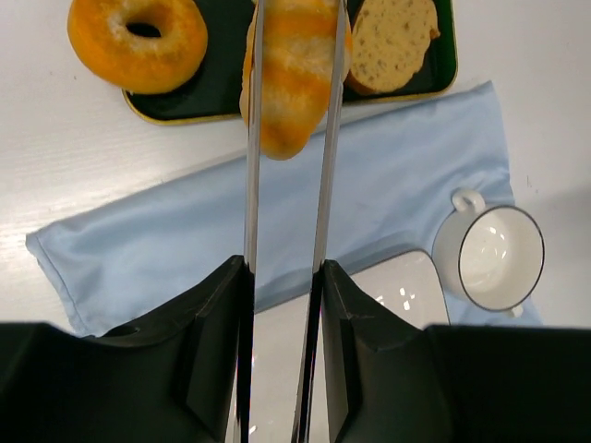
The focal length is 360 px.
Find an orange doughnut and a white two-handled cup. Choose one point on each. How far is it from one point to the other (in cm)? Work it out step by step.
Orange doughnut: pixel (144, 65), depth: about 25.6 cm
White two-handled cup: pixel (489, 246), depth: about 39.5 cm
Difference across the image: about 34.9 cm
Depth difference = 39.5 - 25.6 = 13.9 cm
Distance = sqrt(difference across the image^2 + depth difference^2) = sqrt(34.9^2 + 13.9^2) = 37.6 cm
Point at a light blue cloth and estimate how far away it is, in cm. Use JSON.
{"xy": [115, 260], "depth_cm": 30.1}
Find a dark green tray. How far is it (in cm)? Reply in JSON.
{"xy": [208, 97], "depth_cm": 31.0}
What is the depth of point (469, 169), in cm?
38.3
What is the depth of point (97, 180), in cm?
30.0
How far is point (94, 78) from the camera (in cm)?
29.3
